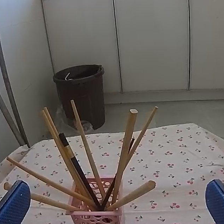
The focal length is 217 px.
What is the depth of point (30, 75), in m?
0.98
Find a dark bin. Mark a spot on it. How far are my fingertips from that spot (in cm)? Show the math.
Where the fingertips would meet: at (118, 178), depth: about 13.1 cm
Dark bin: at (80, 93), depth: about 100.8 cm
Ahead = object depth - fingertip depth = 100.8 - 13.1 = 87.7 cm
Right of the fingertips: about -18.3 cm
Down from the fingertips: about -17.4 cm
Total distance = sqrt(ahead^2 + right^2 + down^2) = sqrt(87.7^2 + (-18.3)^2 + (-17.4)^2) = 91.3 cm
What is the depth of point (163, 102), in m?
1.33
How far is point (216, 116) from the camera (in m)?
1.15
